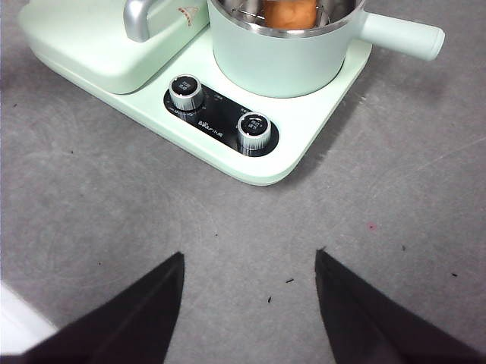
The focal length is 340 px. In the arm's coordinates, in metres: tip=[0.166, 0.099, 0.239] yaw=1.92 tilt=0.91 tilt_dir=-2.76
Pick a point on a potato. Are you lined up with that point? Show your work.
Potato: at (288, 13)
Spot straight below the gripper: (256, 338)
Offset right in the picture ≈ 0.033 m
Offset up in the picture ≈ 0.266 m
Picture right, in the arm's axes = (cos(yaw), sin(yaw)) = (cos(1.92), sin(1.92)) = (-0.342, 0.940)
Picture up, in the arm's axes = (-sin(yaw), cos(yaw)) = (-0.940, -0.342)
Move = offset right * picture right + offset up * picture up = 0.033 * (-0.342, 0.940) + 0.266 * (-0.940, -0.342) = (-0.261, -0.060) m
Goal = tip + move = (0.166, 0.099) + (-0.261, -0.060) = (-0.095, 0.039) m
Distance to move = sqrt((-0.261)^2 + (-0.060)^2) = 0.268 m
Lined up (within 0.02 m)? 0.268 >= 0.02, so no
